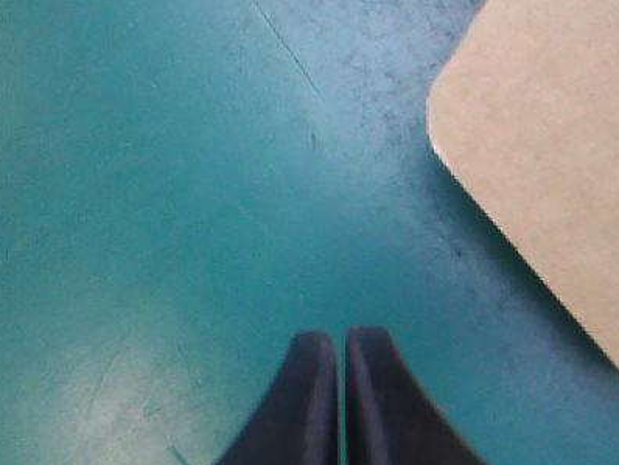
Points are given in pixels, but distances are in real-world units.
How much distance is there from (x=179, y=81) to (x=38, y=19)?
56 mm

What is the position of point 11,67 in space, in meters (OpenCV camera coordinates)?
(-0.105, -0.059, 0.274)

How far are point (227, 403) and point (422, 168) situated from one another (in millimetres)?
104

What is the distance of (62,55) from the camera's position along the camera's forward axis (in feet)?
0.891

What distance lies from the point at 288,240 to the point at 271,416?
17.3 centimetres

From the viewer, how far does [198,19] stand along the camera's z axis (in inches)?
10.46

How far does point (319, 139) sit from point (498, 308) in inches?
3.25

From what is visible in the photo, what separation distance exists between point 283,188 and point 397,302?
5.5cm

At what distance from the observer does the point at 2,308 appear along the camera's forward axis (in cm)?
27.5

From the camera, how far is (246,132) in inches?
10.41

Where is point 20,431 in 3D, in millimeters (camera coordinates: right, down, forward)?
(-99, 68, 275)

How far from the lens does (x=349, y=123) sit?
0.260 m

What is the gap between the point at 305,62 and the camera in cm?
26.2

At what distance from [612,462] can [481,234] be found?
8.4 cm

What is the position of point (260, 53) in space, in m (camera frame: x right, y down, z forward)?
(-0.017, -0.062, 0.263)

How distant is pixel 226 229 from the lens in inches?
10.47

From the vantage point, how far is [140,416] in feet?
0.887

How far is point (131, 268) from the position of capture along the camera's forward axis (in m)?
0.270
